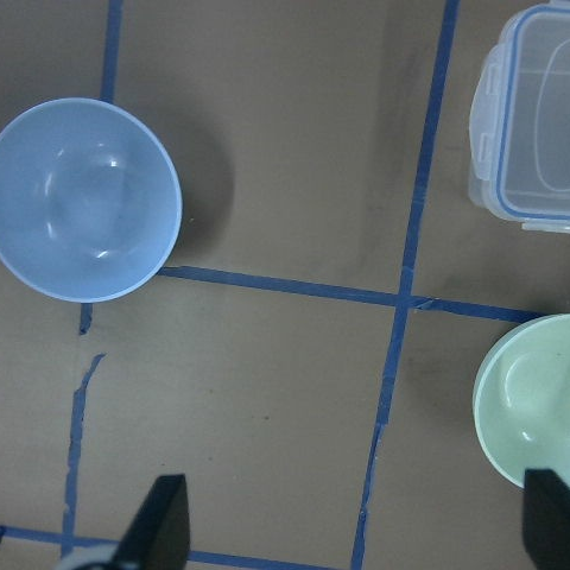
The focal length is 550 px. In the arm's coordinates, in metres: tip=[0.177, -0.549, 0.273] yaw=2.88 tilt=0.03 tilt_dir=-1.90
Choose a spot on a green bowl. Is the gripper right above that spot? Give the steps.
Green bowl: pixel (568, 397)
Going straight down, the gripper lands at: (326, 328)
Offset right in the picture: about 0.192 m
Offset up in the picture: about -0.058 m
Picture right, in the arm's axes = (cos(yaw), sin(yaw)) = (cos(2.88), sin(2.88)) = (-0.966, 0.259)
Picture up, in the arm's axes = (-sin(yaw), cos(yaw)) = (-0.259, -0.966)
Move = offset right * picture right + offset up * picture up = 0.192 * (-0.966, 0.259) + (-0.058) * (-0.259, -0.966) = (-0.170, 0.106) m
Goal = tip + move = (0.177, -0.549) + (-0.170, 0.106) = (0.007, -0.443) m
Length of the move = sqrt((-0.170)^2 + 0.106^2) = 0.200 m
Lined up (within 0.02 m)? 0.200 >= 0.02, so no
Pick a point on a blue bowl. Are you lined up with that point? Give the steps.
Blue bowl: pixel (80, 195)
Going straight down, the gripper lands at: (326, 328)
Offset right in the picture: about -0.186 m
Offset up in the picture: about 0.108 m
Picture right, in the arm's axes = (cos(yaw), sin(yaw)) = (cos(2.88), sin(2.88)) = (-0.966, 0.259)
Picture up, in the arm's axes = (-sin(yaw), cos(yaw)) = (-0.259, -0.966)
Move = offset right * picture right + offset up * picture up = -0.186 * (-0.966, 0.259) + 0.108 * (-0.259, -0.966) = (0.152, -0.153) m
Goal = tip + move = (0.177, -0.549) + (0.152, -0.153) = (0.329, -0.702) m
Length of the move = sqrt(0.152^2 + (-0.153)^2) = 0.216 m
Lined up (within 0.02 m)? 0.216 >= 0.02, so no
